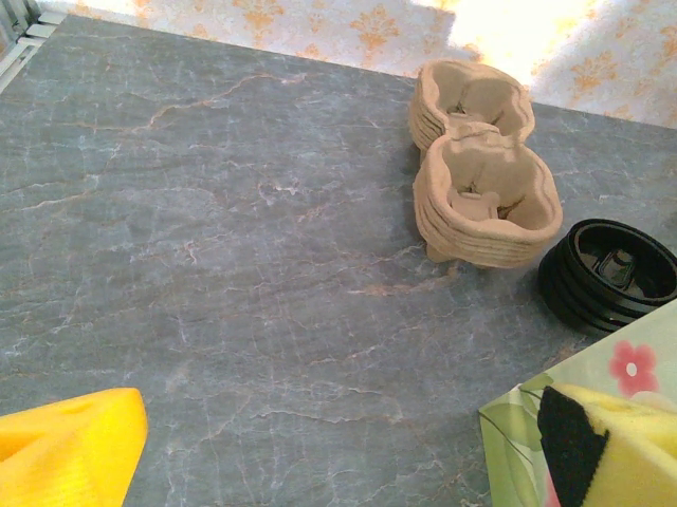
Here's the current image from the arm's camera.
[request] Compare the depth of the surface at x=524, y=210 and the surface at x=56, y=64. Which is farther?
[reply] surface at x=56, y=64
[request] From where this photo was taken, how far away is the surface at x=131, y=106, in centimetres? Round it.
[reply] 42
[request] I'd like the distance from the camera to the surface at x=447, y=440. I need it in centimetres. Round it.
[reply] 29
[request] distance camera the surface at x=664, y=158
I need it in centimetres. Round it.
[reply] 51
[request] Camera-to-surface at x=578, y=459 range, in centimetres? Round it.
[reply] 8
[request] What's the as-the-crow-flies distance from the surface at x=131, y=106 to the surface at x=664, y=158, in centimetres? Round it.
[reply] 62
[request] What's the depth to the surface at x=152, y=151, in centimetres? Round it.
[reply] 39
